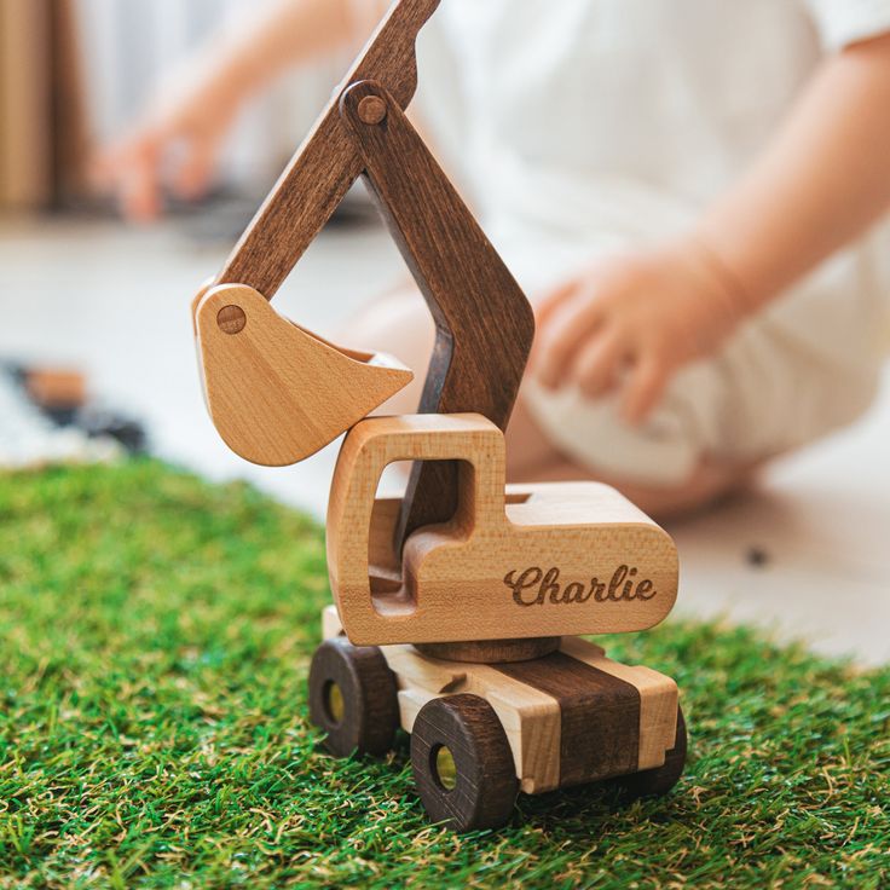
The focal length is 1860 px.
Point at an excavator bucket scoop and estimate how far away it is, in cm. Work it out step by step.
Location: (282, 379)
Opposite edges: (197, 337), (362, 417)
Span in pixels = √((362 − 197)² + (417 − 337)²) = 183 px
Actual span ≈ 5.5 cm
Distance = focal length × actual span / span in pixels = 1860 × 5.5 / 183 = 55.9 cm
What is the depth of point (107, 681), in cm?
67.1
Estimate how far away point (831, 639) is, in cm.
76.3
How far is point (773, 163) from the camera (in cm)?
82.2
